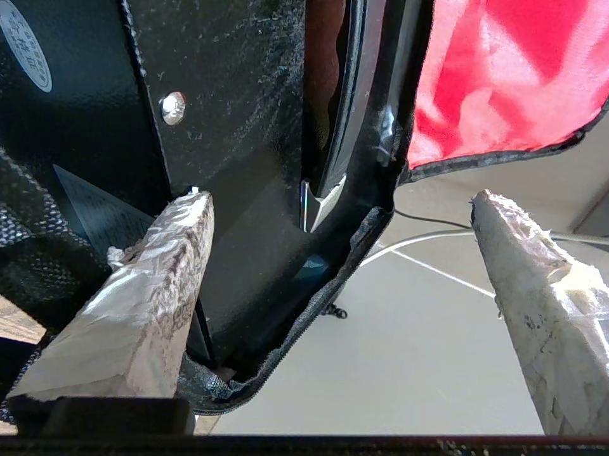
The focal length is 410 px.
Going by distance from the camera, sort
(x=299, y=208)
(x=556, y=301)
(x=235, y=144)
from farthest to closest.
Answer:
(x=299, y=208) > (x=235, y=144) > (x=556, y=301)

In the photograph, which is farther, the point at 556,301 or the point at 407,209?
the point at 407,209

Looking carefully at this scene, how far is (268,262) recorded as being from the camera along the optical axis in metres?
0.19

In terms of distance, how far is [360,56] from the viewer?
15.3 centimetres

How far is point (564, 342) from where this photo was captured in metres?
0.08

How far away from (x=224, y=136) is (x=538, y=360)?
0.11m

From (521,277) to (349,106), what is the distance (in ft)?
0.31

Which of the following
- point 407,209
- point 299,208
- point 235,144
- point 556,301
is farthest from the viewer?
point 407,209

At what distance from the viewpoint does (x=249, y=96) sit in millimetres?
138

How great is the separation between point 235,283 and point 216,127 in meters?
0.07

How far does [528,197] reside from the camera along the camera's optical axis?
1.621ft

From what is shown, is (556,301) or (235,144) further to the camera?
(235,144)

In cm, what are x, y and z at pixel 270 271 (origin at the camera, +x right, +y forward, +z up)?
(-1.6, 19.8, -2.1)

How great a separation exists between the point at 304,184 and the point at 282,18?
0.07 metres

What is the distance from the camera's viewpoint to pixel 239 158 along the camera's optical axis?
0.478 ft

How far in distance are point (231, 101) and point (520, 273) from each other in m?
0.10

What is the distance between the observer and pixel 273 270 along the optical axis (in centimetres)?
20.2

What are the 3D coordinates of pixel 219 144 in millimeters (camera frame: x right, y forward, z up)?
(-28, 133, 27)

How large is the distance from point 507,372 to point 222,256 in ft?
2.00

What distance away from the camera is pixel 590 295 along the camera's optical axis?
8.4cm

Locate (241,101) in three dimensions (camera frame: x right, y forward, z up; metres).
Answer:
(-0.021, 0.135, 0.042)

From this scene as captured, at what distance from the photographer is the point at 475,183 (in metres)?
0.53
